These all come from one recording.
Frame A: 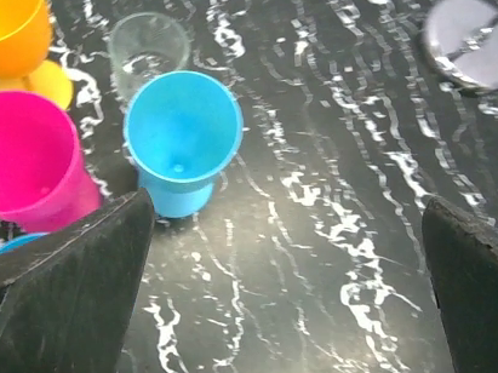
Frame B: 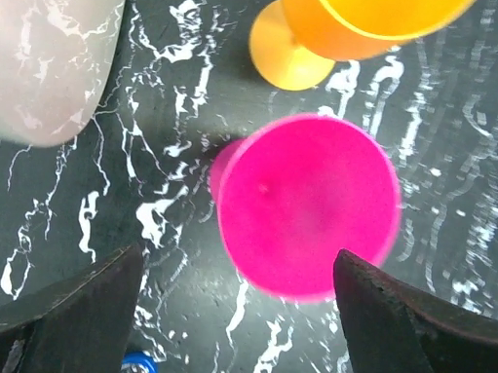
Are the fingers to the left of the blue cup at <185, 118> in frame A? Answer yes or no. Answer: No.
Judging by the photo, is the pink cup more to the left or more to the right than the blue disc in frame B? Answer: Right.
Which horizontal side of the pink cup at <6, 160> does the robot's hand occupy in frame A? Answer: Right.
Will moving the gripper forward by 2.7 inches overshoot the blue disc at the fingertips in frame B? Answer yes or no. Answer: Yes.
